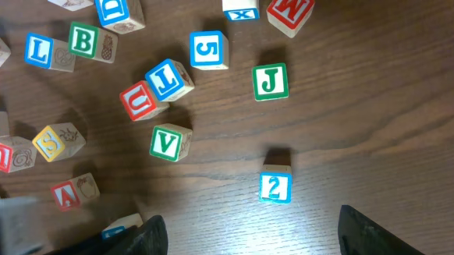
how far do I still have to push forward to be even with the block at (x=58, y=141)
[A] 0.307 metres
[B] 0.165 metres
[B]
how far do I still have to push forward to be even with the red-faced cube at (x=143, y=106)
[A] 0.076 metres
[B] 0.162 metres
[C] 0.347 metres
[B]
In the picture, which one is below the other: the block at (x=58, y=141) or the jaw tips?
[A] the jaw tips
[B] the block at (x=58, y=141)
[A]
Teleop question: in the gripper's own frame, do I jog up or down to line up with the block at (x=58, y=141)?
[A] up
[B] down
[B]
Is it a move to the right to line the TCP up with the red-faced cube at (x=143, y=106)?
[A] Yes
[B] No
[B]
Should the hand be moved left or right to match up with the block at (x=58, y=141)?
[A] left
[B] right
[A]
